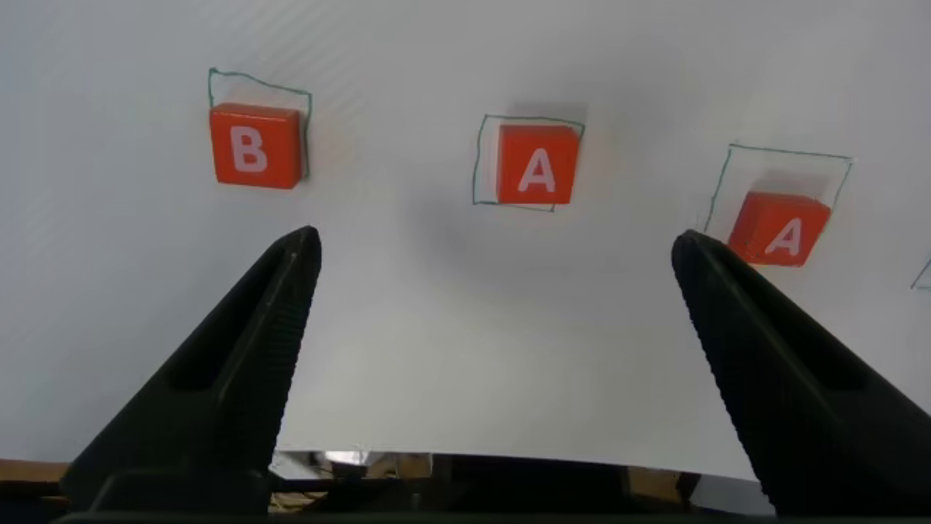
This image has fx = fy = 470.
### need width of the orange-red block located at x=780, y=219
(in centimetres) A rough figure will do. Write numbers in words.
three centimetres

### What is the distance between the camera and the orange-red block located at x=780, y=219 in centimetres? A rough figure will do. Write numbers in words.
twenty centimetres

